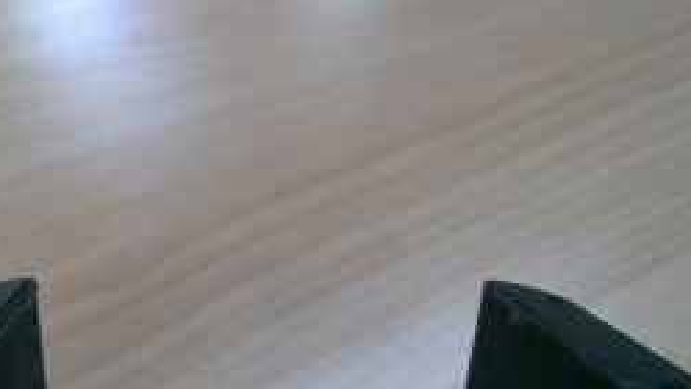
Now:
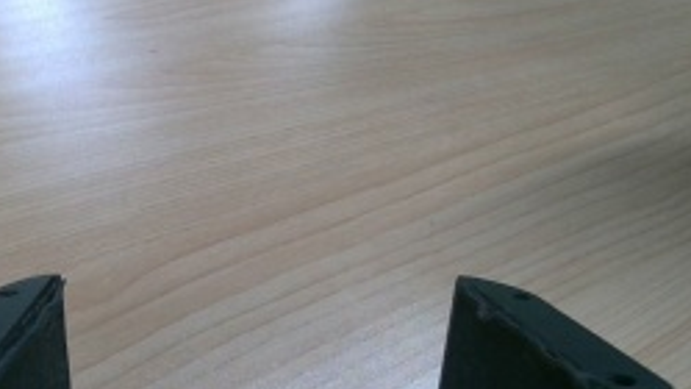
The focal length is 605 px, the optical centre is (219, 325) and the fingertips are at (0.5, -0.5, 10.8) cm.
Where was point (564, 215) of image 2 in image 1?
[674, 151]
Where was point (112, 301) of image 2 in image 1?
[145, 278]
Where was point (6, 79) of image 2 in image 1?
[26, 43]
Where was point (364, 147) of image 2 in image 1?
[426, 88]
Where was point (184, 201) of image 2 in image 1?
[223, 162]
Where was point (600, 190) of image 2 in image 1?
out of view
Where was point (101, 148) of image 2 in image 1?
[129, 111]
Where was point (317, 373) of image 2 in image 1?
[387, 351]
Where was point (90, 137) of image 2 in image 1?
[116, 99]
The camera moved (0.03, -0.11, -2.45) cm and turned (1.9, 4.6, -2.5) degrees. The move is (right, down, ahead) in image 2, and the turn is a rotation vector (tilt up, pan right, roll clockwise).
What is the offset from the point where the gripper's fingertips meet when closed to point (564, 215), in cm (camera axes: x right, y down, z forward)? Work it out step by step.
In image 1: (674, 151)
Lens distortion: small
Without the rotation = (674, 151) rotated by (-1.9, -4.6, 2.5) degrees = (605, 199)
Disparity in x = 605 - 564 = 41 px
Pixels from centre = 605 - 219 = 386 px
Depth = (focal length * move right - pixels from centre * move ahead) / disparity = (605 * 0.03 - 386 * (-2.45)) / 41 = (18.15 - (-945.7)) / 41 = 963.85 / 41 = 23.5 cm
Right of the camera = (x - centre x) * depth / focal length = (564 - 219) * 23.5 / 605 = 13.4 cm
Down from the camera = (y - centre y) * depth / focal length = (215 - 325) * 23.5 / 605 = -4.3 cm
Offset = (right, down, depth) - fingertips = (13.4, -4.3, 23.5) - (0.5, -0.5, 10.8) = (12.9, -3.8, 12.7) cm
Is that point where the fingertips would close? no
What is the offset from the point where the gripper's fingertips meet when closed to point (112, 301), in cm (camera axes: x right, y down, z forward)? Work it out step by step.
In image 1: (145, 278)
Lens distortion: small
Without the rotation = (145, 278) rotated by (-1.9, -4.6, 2.5) degrees = (97, 293)
Disparity in x = 97 - 112 = -15 px
Pixels from centre = 97 - 219 = -122 px
Depth = (focal length * move right - pixels from centre * move ahead) / disparity = (605 * 0.03 - (-122) * (-2.45)) / (-15) = (18.15 - 298.9) / (-15) = -280.75 / (-15) = 18.7 cm
Right of the camera = (x - centre x) * depth / focal length = (112 - 219) * 18.7 / 605 = -3.3 cm
Down from the camera = (y - centre y) * depth / focal length = (301 - 325) * 18.7 / 605 = -0.7 cm
Offset = (right, down, depth) - fingertips = (-3.3, -0.7, 18.7) - (0.5, -0.5, 10.8) = (-3.8, -0.2, 7.9) cm
Is that point where the fingertips would close? no
